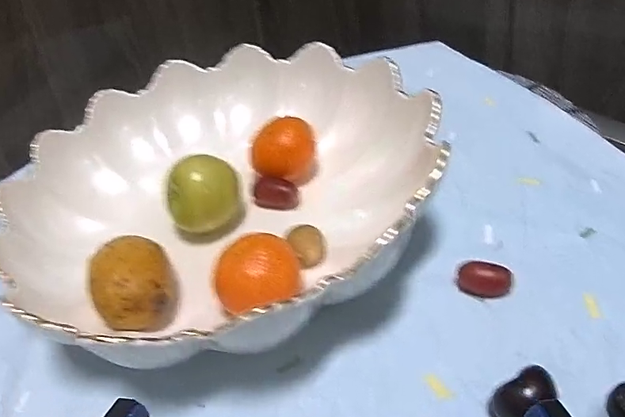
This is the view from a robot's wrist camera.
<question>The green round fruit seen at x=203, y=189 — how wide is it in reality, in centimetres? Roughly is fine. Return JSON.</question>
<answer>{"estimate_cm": 4}</answer>
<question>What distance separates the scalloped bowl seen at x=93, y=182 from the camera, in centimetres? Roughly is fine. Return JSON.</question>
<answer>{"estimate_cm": 32}</answer>
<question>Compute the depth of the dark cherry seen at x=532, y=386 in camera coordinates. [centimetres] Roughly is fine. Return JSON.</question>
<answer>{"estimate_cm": 19}</answer>
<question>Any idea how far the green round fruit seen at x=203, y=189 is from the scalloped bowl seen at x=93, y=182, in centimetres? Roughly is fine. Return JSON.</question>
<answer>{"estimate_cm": 11}</answer>
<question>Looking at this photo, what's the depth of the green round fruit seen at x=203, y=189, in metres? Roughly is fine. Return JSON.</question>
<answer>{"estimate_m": 0.27}</answer>
